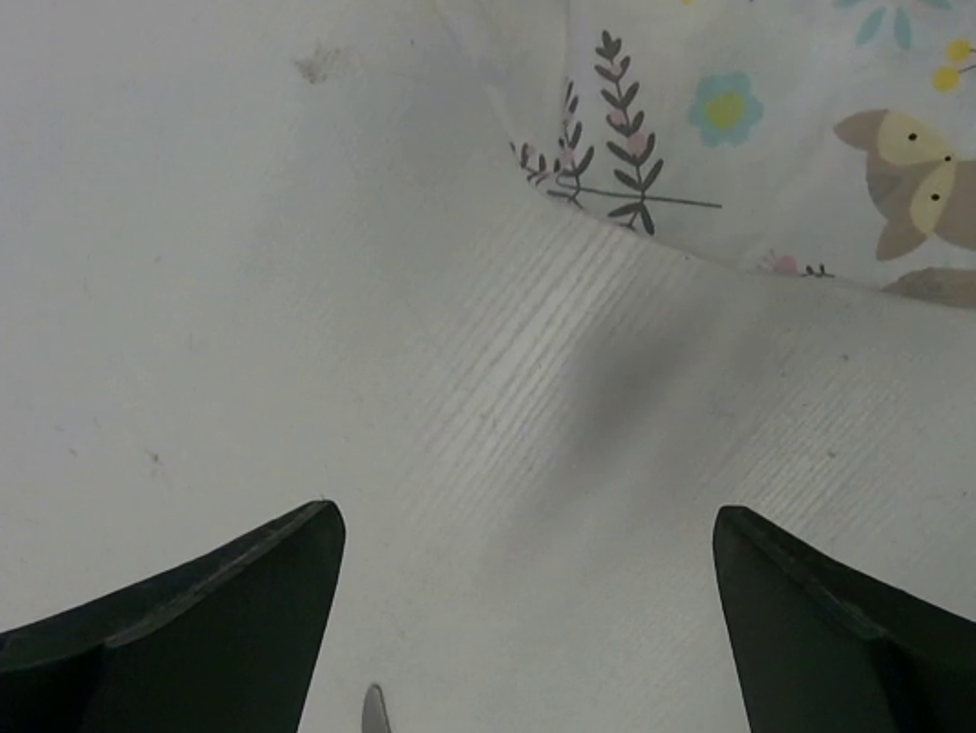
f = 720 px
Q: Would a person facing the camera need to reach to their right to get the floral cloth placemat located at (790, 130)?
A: no
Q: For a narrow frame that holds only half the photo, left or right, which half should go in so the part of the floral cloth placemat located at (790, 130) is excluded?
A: left
